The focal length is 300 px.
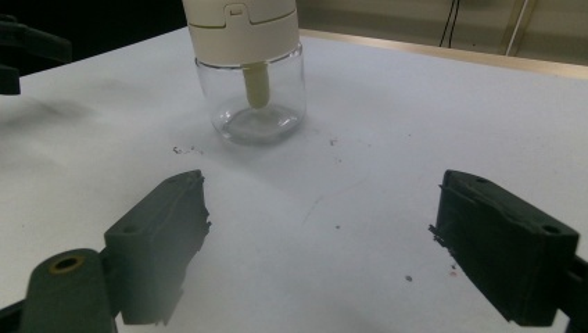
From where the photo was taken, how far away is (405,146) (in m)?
0.234

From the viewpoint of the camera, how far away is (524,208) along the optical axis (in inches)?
2.81

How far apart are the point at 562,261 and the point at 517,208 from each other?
0.013 m

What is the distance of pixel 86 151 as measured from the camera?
0.267 meters

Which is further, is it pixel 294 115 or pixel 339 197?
pixel 294 115

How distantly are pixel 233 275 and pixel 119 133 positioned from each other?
20.5 cm

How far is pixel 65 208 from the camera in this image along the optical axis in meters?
0.211

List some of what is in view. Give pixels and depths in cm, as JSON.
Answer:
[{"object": "cream stem", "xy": [255, 83], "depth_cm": 22.0}]

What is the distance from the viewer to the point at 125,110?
0.327 m

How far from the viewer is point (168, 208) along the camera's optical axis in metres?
0.074

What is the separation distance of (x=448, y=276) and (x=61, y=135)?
1.148 feet

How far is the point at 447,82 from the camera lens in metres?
0.313

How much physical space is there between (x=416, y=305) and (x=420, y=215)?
5.7cm

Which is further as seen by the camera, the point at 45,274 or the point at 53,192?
the point at 53,192

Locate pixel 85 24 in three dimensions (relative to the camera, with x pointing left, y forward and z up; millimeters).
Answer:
(512, 735, 349)

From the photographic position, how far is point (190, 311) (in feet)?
0.480

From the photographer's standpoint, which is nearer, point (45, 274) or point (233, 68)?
point (45, 274)

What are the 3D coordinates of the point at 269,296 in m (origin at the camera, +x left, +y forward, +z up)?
(0.012, 0.149, -0.065)
